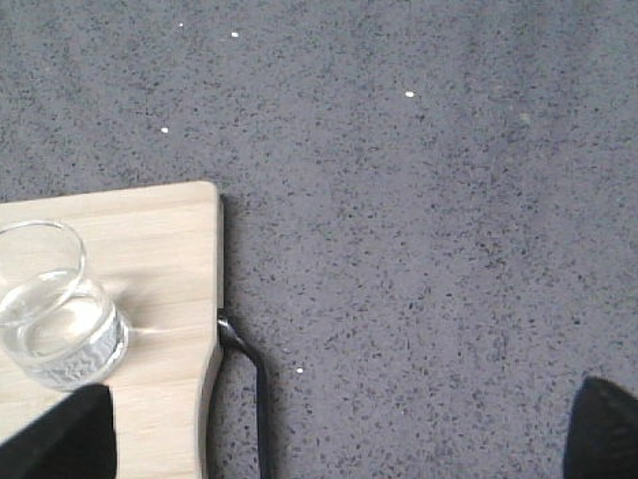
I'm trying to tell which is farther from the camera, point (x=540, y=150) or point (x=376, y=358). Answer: point (x=540, y=150)
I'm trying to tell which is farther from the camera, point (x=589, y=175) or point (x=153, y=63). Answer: point (x=153, y=63)
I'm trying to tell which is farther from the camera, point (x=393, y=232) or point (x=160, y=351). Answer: point (x=393, y=232)
